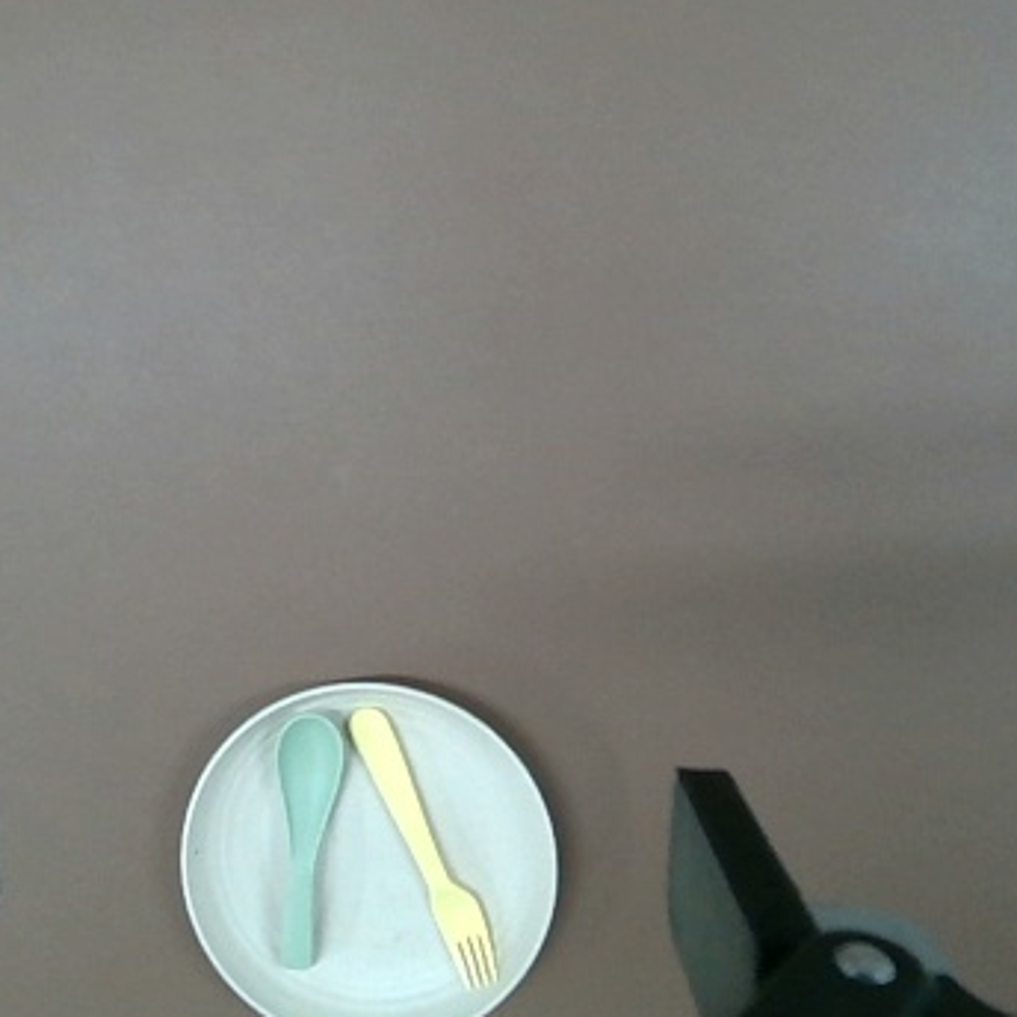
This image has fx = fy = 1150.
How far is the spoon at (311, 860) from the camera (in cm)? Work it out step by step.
Physical span: about 14.0 cm
Edges: (311, 713), (311, 965)
Apparent span = 965 - 713 = 252 px
Distance from the camera = focal length * physical span / apparent span = 1150 * 14.0 / 252 = 63.9 cm
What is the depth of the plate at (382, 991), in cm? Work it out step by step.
Physical span: about 20.1 cm
Edges: (181, 866), (557, 866)
Apparent span = 557 - 181 = 376 px
Distance from the camera = focal length * physical span / apparent span = 1150 * 20.1 / 376 = 61.5 cm
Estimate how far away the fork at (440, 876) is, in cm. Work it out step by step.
Physical span: about 16.5 cm
Edges: (364, 707), (489, 984)
Apparent span = sqrt((489 - 364)^2 + (984 - 707)^2) = 304 px
Distance from the camera = focal length * physical span / apparent span = 1150 * 16.5 / 304 = 62.4 cm
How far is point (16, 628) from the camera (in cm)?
63.3
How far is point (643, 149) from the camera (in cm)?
60.2
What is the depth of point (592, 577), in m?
0.611
